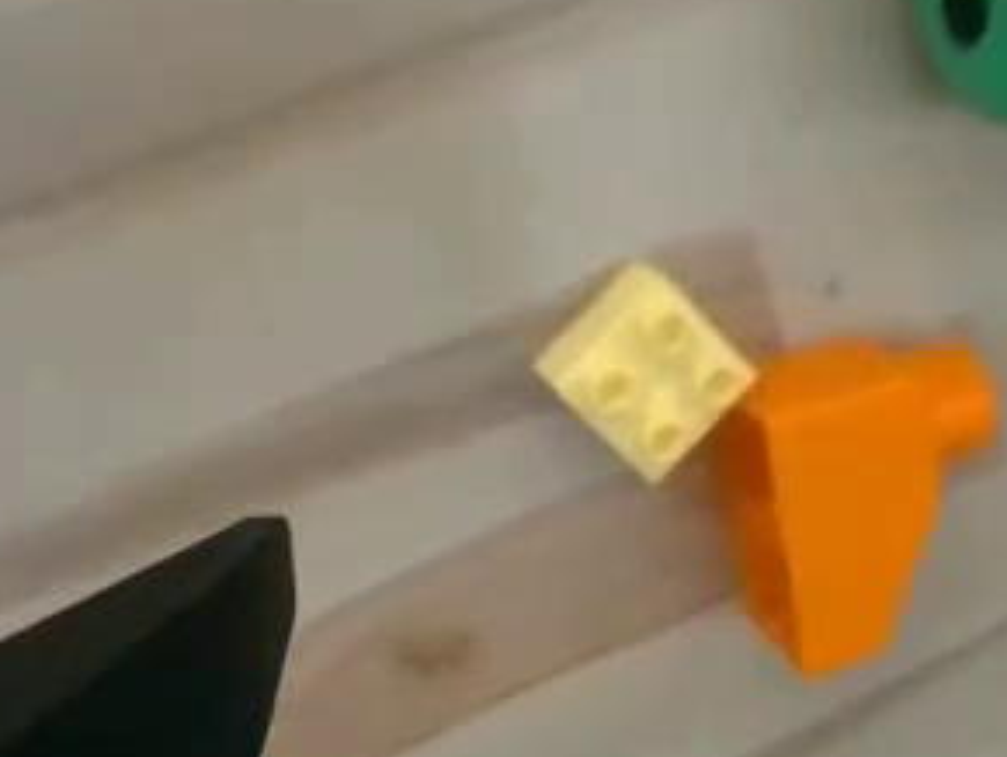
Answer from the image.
**A point further along the ray from the small pale yellow square block at pixel (644, 369) past the chunky orange plastic block at pixel (852, 421) lies on which side of the chunky orange plastic block at pixel (852, 421), left or right?**
right

**Does nudging the chunky orange plastic block at pixel (852, 421) on its right side, as the camera sees it, move it farther or closer, relative to the small pale yellow square block at pixel (644, 369)?**
closer

